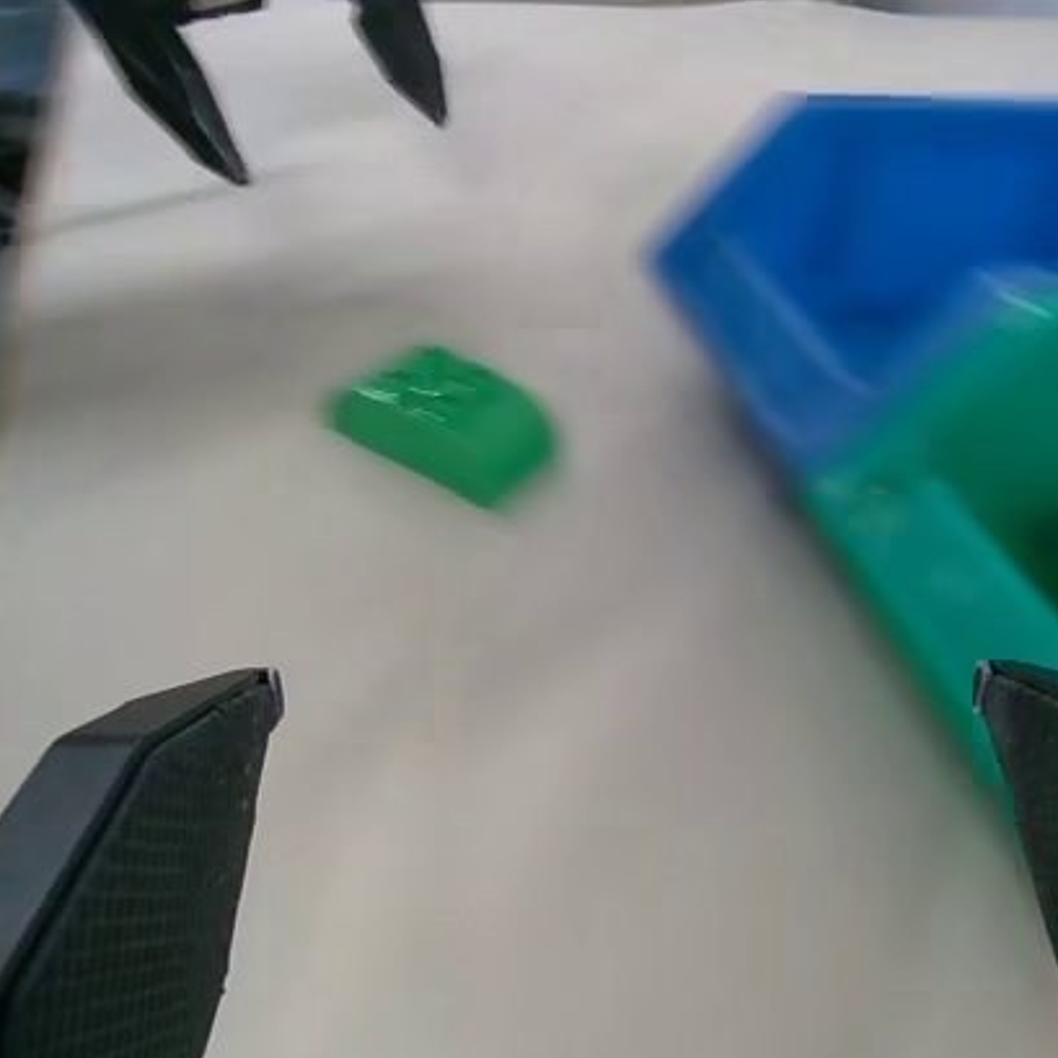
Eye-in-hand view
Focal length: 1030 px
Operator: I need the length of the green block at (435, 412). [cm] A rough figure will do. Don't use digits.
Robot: Five centimetres
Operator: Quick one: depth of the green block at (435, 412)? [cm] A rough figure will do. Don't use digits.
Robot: Twenty-seven centimetres
